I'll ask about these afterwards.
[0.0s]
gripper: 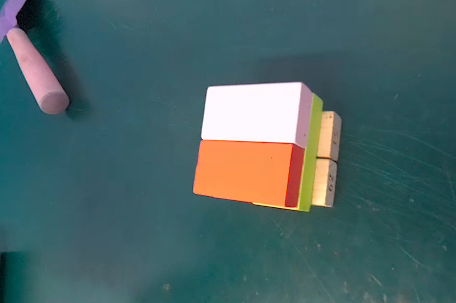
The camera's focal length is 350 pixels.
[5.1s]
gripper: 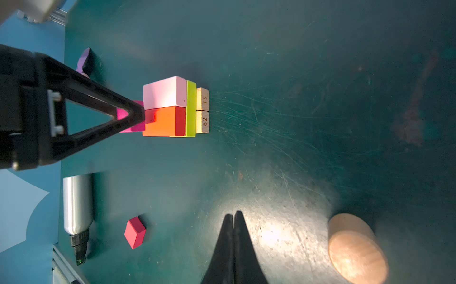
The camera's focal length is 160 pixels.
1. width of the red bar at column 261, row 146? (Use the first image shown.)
about 2.9 centimetres
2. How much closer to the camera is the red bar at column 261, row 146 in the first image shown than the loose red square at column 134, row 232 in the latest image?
7.2 centimetres
